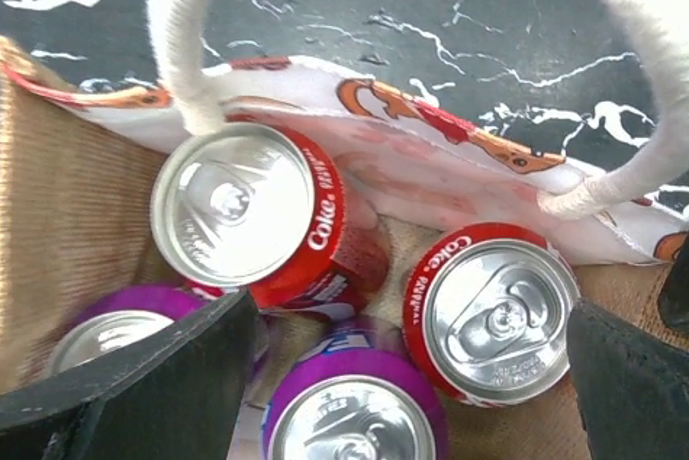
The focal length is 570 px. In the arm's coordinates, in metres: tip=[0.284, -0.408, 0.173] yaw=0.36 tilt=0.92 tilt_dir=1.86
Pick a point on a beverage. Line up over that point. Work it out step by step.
Beverage: pixel (491, 293)
Going straight down, the gripper lands at: (399, 299)
Gap right in the image ≈ 0.029 m
Gap up in the image ≈ 0.002 m
Image right, in the arm's axes = (cos(yaw), sin(yaw)) = (cos(0.36), sin(0.36)) = (0.936, 0.352)
Image up, in the arm's axes = (-sin(yaw), cos(yaw)) = (-0.352, 0.936)
Move = gap right * image right + gap up * image up = 0.029 * (0.936, 0.352) + 0.002 * (-0.352, 0.936) = (0.026, 0.012) m
Goal = tip + move = (0.284, -0.408) + (0.026, 0.012) = (0.310, -0.396) m
Length of the move = sqrt(0.026^2 + 0.012^2) = 0.029 m
Already lined up (within 0.02 m)? 0.029 >= 0.02, so no
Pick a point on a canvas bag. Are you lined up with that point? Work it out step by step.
Canvas bag: pixel (71, 183)
Going straight down, the gripper lands at: (399, 299)
Gap right in the image ≈ -0.100 m
Gap up in the image ≈ 0.036 m
Image right, in the arm's axes = (cos(yaw), sin(yaw)) = (cos(0.36), sin(0.36)) = (0.936, 0.352)
Image up, in the arm's axes = (-sin(yaw), cos(yaw)) = (-0.352, 0.936)
Move = gap right * image right + gap up * image up = -0.100 * (0.936, 0.352) + 0.036 * (-0.352, 0.936) = (-0.106, -0.002) m
Goal = tip + move = (0.284, -0.408) + (-0.106, -0.002) = (0.178, -0.410) m
Length of the move = sqrt((-0.106)^2 + (-0.002)^2) = 0.106 m
Lined up (within 0.02 m)? 0.106 >= 0.02, so no
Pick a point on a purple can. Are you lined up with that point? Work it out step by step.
Purple can: pixel (356, 424)
Going straight down, the gripper lands at: (399, 299)
Gap right in the image ≈ -0.015 m
Gap up in the image ≈ -0.040 m
Image right, in the arm's axes = (cos(yaw), sin(yaw)) = (cos(0.36), sin(0.36)) = (0.936, 0.352)
Image up, in the arm's axes = (-sin(yaw), cos(yaw)) = (-0.352, 0.936)
Move = gap right * image right + gap up * image up = -0.015 * (0.936, 0.352) + (-0.040) * (-0.352, 0.936) = (0.000, -0.043) m
Goal = tip + move = (0.284, -0.408) + (0.000, -0.043) = (0.284, -0.451) m
Length of the move = sqrt(0.000^2 + (-0.043)^2) = 0.043 m
Lined up (within 0.02 m)? 0.043 >= 0.02, so no
